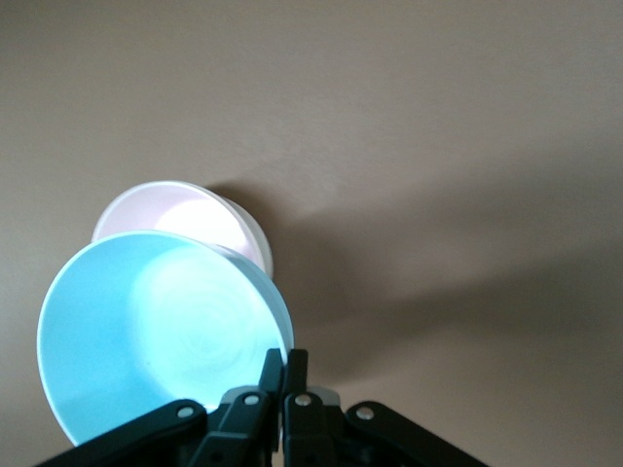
How far from the camera would you say point (429,65) is? Roughly is fine.
229 mm
Could you check which is nearer to the camera, point (272,438) or point (455,365)?
point (272,438)
Say which is nearer to the lens: point (344,66) or point (257,396).
point (257,396)
Guess how far point (301,448) is from the lens. Roughly is fine.
90 mm
What's the range from the camera to point (385,83)? Roughly is fine.
236 mm
What distance separates point (385,83) from point (344,66)? Roughly is fine.
29 mm
